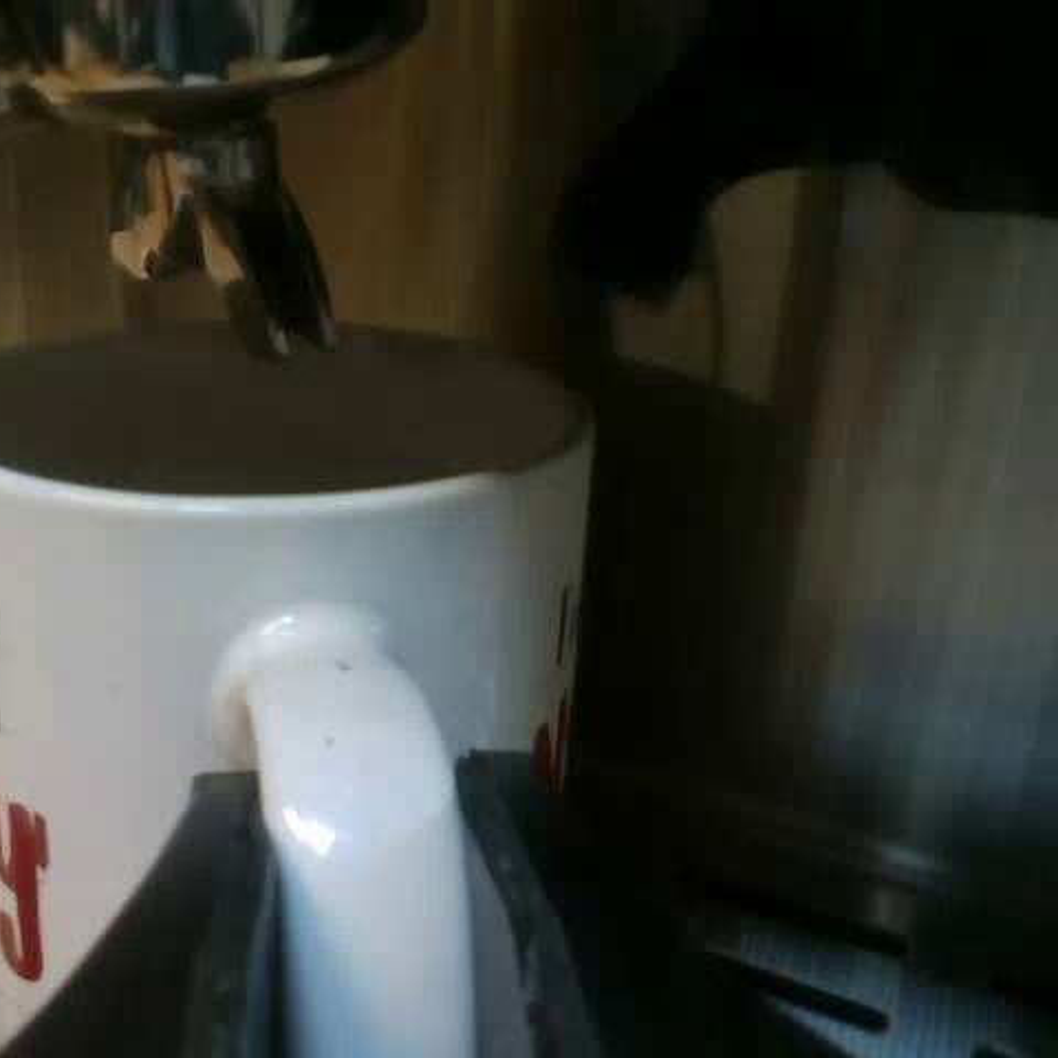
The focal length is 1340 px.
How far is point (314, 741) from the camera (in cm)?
10.6
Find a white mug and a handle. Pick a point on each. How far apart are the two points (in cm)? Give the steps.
White mug: at (203, 556), depth ≈ 12.6 cm
Handle: at (336, 726), depth ≈ 10.8 cm
Gap across the image ≈ 1.9 cm
Depth gap = 12.6 - 10.8 = 1.8 cm
Distance = sqrt(gap across the image^2 + depth gap^2) = sqrt(1.9^2 + 1.8^2) = 2.6 cm
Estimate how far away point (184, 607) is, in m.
0.128
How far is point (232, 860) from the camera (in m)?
0.092
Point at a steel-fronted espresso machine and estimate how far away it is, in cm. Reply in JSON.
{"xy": [801, 858], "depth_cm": 22.8}
